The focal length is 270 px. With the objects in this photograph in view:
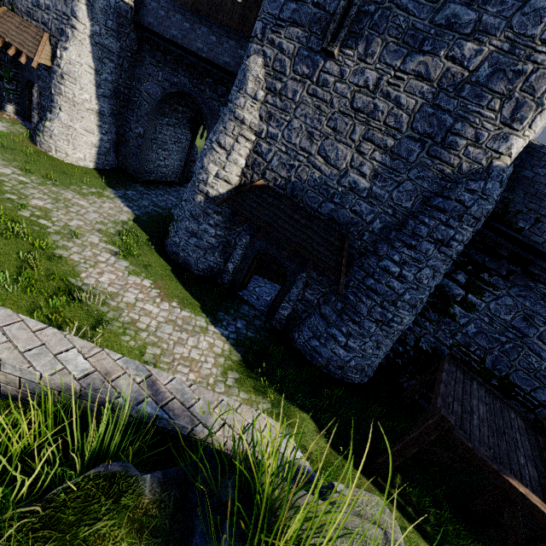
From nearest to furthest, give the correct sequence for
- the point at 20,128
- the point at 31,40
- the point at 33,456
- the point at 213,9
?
the point at 33,456, the point at 213,9, the point at 31,40, the point at 20,128

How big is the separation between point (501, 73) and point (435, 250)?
16.4 ft

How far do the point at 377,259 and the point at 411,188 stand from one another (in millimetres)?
2598

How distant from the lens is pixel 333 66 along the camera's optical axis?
9.17 meters

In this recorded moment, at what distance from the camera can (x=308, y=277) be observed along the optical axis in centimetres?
1158

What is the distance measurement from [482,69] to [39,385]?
11598 millimetres

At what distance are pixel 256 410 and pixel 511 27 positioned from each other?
11.0 metres

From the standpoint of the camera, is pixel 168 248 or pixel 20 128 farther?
pixel 20 128

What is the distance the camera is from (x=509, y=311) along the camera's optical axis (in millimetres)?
9906

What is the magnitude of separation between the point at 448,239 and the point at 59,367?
32.6 feet

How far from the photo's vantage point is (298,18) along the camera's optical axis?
930 centimetres

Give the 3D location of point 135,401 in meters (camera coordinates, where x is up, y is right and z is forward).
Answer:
(-1.26, -1.36, 2.69)

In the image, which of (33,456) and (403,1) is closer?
(33,456)

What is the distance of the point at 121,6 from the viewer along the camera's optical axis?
1475 cm

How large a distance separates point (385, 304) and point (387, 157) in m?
4.99

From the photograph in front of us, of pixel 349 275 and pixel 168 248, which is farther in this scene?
pixel 168 248

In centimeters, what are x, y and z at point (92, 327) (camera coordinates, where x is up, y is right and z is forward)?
(-171, -569, 861)

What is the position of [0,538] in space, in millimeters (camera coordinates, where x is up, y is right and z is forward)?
(-1472, -1509, 1512)

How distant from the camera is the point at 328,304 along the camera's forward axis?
11125 millimetres

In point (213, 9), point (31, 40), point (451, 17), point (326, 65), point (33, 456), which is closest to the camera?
point (33, 456)

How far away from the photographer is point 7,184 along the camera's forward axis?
12.4 metres

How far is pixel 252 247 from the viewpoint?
12.5 metres

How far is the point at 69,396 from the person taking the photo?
266 centimetres
